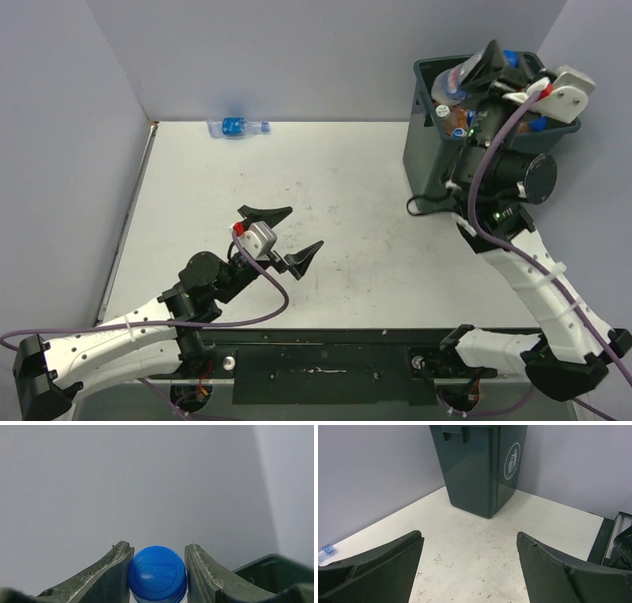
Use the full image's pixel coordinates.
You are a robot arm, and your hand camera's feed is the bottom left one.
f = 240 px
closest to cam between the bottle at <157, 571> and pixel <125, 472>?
The bottle at <157, 571>.
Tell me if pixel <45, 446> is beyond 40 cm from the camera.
Yes.
